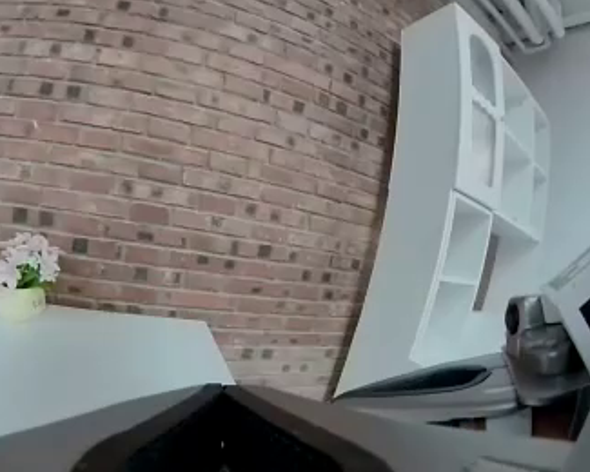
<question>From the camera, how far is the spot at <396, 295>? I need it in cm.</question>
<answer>roughly 88.2 centimeters</answer>
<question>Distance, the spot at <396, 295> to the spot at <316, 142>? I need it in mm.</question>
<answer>roughly 545 millimeters</answer>
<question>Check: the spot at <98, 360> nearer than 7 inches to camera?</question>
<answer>nope</answer>
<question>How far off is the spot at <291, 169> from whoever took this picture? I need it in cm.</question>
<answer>roughly 85.1 centimeters</answer>
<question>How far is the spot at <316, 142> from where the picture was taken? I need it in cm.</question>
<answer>roughly 88.7 centimeters</answer>
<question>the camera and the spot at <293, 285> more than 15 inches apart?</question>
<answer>yep</answer>
